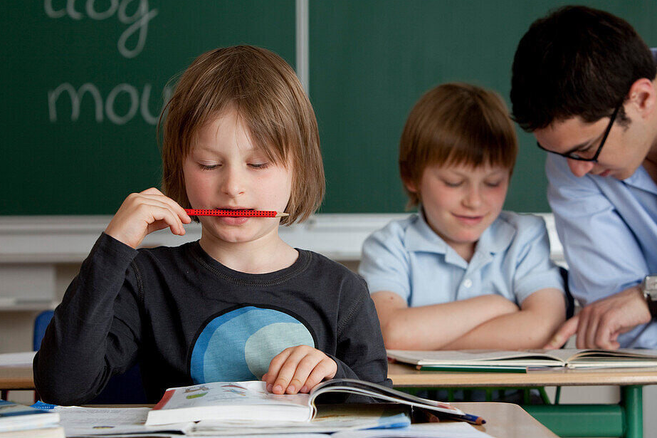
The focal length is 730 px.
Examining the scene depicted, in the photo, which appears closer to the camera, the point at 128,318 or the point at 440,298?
the point at 128,318

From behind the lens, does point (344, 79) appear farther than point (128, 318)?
Yes

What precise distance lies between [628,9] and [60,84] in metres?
2.32

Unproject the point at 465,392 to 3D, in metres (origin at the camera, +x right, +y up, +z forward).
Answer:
(0.35, -0.45, 1.91)

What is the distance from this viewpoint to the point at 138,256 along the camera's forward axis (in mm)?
1212

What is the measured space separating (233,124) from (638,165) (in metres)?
1.16

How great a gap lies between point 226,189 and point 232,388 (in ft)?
1.06

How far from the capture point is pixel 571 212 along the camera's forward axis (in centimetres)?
195

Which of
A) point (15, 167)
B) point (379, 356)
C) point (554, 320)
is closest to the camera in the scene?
point (379, 356)

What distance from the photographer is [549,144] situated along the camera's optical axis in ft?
6.00

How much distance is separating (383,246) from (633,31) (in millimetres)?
817

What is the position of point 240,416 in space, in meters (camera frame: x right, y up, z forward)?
(-0.10, -0.21, 0.80)

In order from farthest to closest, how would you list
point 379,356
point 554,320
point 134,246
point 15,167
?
1. point 15,167
2. point 554,320
3. point 379,356
4. point 134,246

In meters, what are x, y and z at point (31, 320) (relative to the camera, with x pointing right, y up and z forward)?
(-1.22, -0.41, 2.99)

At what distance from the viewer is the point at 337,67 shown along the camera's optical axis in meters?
2.92

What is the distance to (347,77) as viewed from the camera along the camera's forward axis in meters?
2.93

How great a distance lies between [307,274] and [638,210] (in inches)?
42.0

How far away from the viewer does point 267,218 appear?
1160mm

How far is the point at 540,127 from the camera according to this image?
5.89 ft

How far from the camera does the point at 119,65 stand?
2.84m

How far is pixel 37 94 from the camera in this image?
2795mm

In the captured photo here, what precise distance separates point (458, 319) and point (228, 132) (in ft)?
2.81

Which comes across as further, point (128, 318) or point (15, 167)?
point (15, 167)
